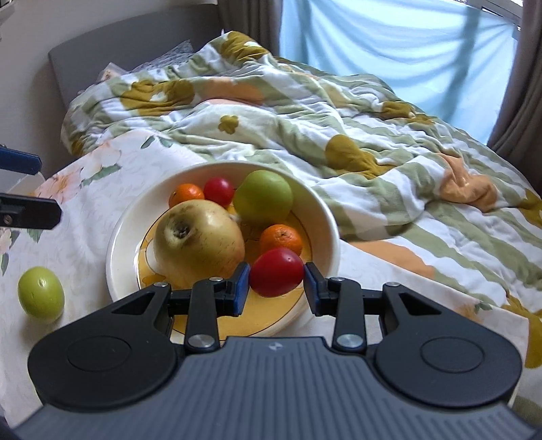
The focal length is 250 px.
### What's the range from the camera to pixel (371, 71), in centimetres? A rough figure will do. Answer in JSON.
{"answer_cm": 113}

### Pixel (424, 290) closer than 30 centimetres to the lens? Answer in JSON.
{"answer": true}

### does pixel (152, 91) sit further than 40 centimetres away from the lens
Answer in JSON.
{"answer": true}

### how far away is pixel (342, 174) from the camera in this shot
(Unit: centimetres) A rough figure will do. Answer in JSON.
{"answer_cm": 52}

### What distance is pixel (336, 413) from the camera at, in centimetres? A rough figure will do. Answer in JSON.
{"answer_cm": 3}

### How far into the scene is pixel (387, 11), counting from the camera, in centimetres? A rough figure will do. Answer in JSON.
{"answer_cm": 86}

